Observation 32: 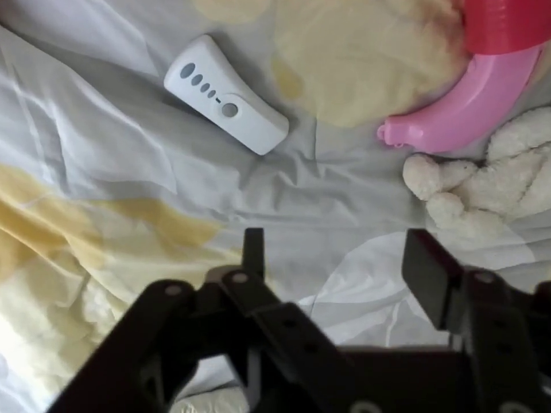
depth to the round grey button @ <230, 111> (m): 0.400
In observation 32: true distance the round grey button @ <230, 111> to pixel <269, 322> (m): 0.329
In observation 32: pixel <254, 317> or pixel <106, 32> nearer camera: pixel <254, 317>
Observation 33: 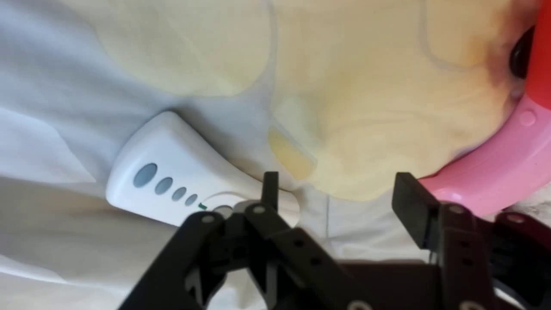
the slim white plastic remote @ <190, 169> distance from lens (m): 0.177
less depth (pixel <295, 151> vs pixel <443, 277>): pixel <443, 277>
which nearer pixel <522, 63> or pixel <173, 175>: pixel <173, 175>
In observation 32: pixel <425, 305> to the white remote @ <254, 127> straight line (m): 0.298
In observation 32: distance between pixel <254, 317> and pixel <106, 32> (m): 0.353
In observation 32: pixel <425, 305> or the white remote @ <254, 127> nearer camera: pixel <425, 305>
